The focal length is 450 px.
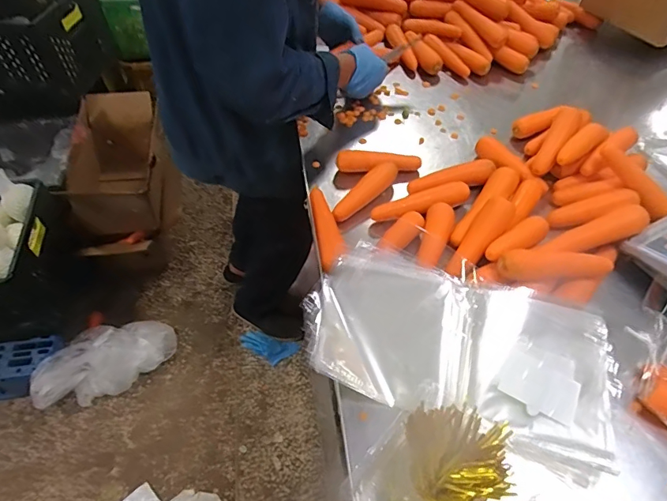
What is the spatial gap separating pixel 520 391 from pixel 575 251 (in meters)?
0.235

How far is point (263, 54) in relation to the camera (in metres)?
0.662

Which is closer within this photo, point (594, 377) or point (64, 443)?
point (594, 377)

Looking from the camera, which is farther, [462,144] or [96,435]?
[96,435]

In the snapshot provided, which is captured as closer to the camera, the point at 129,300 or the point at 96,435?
the point at 96,435

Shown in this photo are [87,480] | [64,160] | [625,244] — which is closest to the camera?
[625,244]

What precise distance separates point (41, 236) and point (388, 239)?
1061 millimetres

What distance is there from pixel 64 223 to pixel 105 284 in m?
0.259

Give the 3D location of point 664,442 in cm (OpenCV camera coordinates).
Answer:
(41.6, 24.1, 57.1)

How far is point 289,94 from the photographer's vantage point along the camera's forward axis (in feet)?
2.471

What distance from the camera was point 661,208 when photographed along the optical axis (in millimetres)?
767

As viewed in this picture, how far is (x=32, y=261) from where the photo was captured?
1.245 m

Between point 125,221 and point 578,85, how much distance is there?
1360mm

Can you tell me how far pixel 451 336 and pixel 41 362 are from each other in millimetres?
1245

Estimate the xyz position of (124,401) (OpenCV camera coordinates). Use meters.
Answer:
(-0.655, 0.473, 1.397)

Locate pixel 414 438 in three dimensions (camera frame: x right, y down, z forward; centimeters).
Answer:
(9.0, 21.0, 50.3)

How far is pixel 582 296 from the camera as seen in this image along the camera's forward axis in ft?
2.196

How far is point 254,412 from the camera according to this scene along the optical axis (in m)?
1.403

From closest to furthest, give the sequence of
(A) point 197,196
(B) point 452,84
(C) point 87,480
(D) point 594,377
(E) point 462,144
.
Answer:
(D) point 594,377
(E) point 462,144
(B) point 452,84
(C) point 87,480
(A) point 197,196

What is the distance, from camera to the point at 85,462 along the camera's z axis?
1.283 metres

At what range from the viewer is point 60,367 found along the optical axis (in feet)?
4.324

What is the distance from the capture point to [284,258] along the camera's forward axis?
1264mm

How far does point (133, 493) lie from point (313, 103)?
3.817 ft
